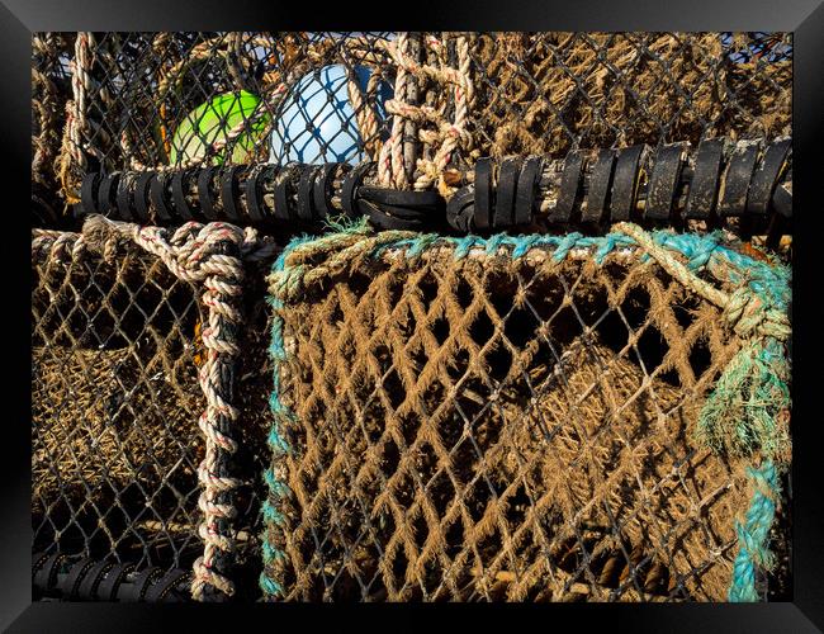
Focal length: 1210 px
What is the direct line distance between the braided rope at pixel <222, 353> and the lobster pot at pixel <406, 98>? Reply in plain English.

The braided rope at pixel <222, 353> and the lobster pot at pixel <406, 98> are 0.291 metres apart.

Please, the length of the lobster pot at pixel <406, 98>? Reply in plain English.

At full length, the lobster pot at pixel <406, 98> measures close to 0.701 metres.

